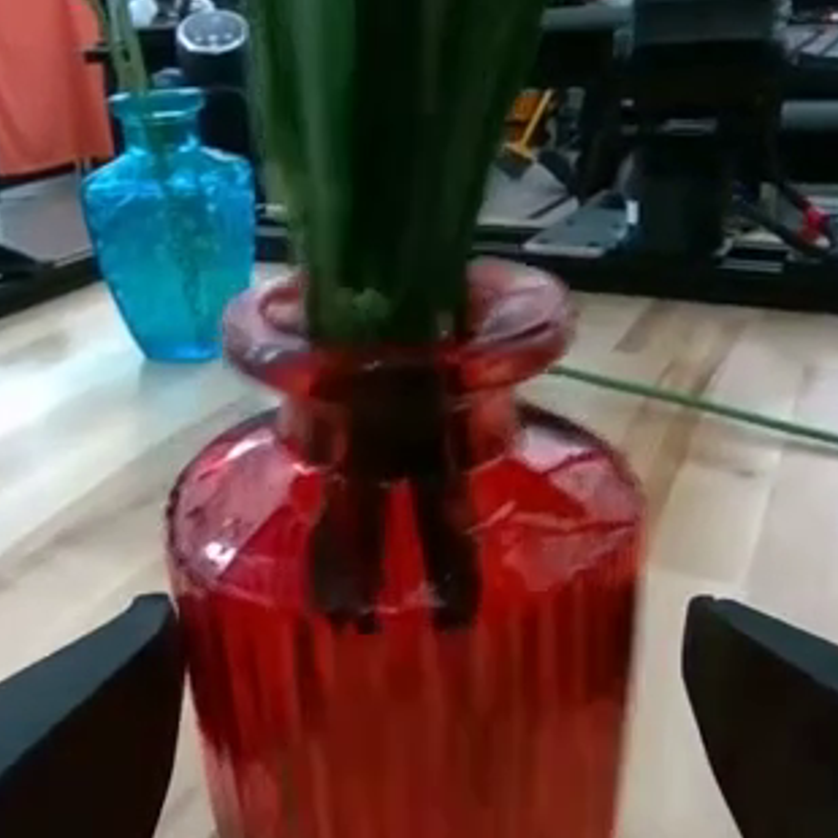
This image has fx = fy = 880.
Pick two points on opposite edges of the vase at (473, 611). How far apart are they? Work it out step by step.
Real size ≈ 4.6 cm
Edge pixels: (180, 611), (633, 611)
Size in pixels = 633 - 180 = 453 px
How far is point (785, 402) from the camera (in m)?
0.38
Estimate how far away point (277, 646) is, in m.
0.08
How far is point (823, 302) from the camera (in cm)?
47.0
